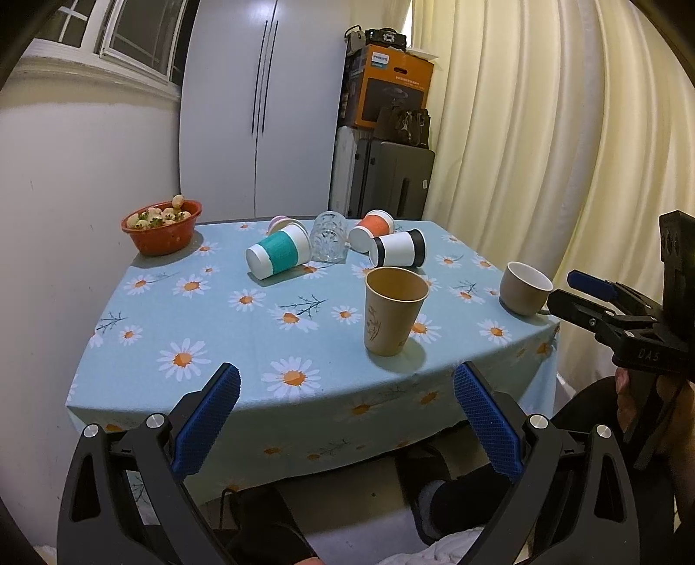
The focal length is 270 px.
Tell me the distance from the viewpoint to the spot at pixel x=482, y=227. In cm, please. Around 112.0 cm.
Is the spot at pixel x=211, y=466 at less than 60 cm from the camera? yes
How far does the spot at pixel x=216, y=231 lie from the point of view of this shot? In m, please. It's 0.553 m away.
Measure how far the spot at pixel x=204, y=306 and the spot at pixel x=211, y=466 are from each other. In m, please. Looks like 0.222 m.
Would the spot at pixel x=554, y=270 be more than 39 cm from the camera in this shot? yes
